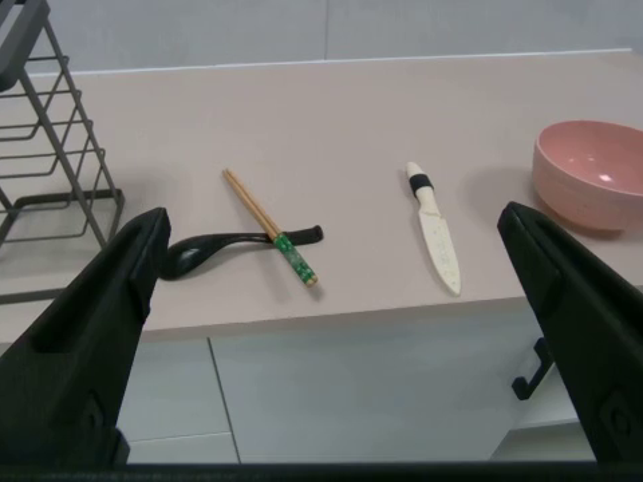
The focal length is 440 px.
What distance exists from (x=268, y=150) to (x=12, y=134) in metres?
0.372

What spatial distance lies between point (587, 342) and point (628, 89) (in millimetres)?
879

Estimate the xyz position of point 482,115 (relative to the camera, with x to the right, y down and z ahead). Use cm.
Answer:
(24.5, -19.1, 67.9)

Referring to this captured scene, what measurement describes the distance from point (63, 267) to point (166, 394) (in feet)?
0.544

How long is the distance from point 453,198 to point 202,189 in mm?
292

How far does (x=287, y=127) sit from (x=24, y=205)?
0.348 m

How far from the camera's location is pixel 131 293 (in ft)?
0.331

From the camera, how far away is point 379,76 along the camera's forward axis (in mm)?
791

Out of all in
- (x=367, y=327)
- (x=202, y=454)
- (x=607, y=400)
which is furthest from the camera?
(x=202, y=454)

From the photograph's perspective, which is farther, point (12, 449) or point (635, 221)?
point (635, 221)

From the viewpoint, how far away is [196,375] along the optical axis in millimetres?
435

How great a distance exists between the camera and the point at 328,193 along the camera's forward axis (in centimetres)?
51.4

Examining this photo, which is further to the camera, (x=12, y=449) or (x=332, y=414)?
(x=332, y=414)

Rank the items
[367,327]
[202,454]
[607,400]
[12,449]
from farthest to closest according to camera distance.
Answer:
[202,454] > [367,327] > [607,400] > [12,449]

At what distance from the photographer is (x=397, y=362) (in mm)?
468

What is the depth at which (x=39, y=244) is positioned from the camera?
0.441 m

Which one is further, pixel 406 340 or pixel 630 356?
pixel 406 340

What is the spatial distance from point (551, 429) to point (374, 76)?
26.78 inches

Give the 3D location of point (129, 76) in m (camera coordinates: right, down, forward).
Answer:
(-0.347, -0.296, 0.782)

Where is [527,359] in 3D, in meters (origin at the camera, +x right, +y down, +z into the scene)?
(0.233, 0.135, 0.504)

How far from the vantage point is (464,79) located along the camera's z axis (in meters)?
0.786

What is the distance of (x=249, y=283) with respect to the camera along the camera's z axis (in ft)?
1.331

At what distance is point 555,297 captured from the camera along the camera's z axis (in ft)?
0.340
